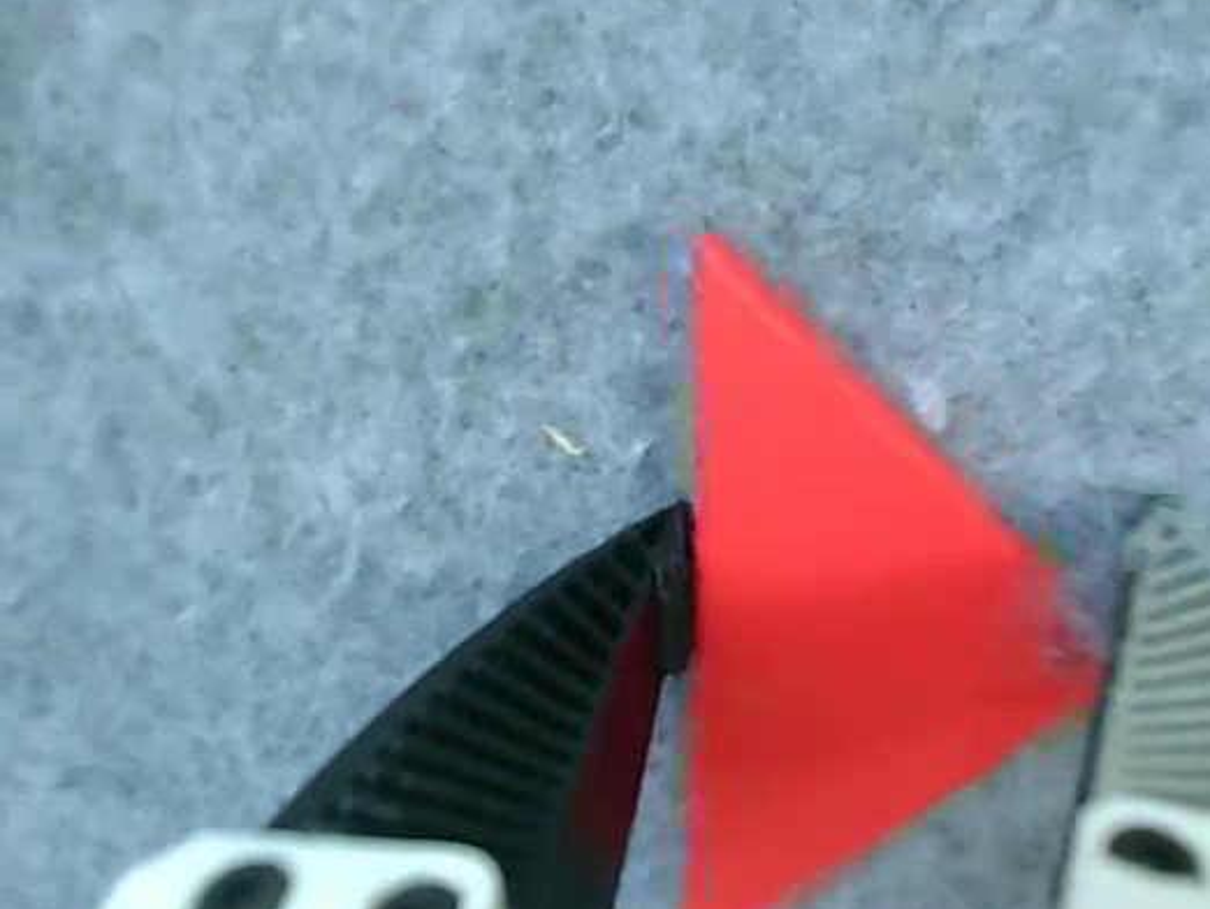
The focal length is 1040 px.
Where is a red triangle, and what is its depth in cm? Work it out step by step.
Position in the image: (872, 666)
Edges: (697, 587), (1047, 592)
Size in the image = sqrt((1047 - 697)^2 + (592 - 587)^2) = 350 px
Physical size: about 4.3 cm
Distance = focal length * physical size / size in the image = 1040 * 4.3 / 350 = 12.8 cm
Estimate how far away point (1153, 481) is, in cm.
13.7
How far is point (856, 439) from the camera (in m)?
0.12
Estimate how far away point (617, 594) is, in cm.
11.5
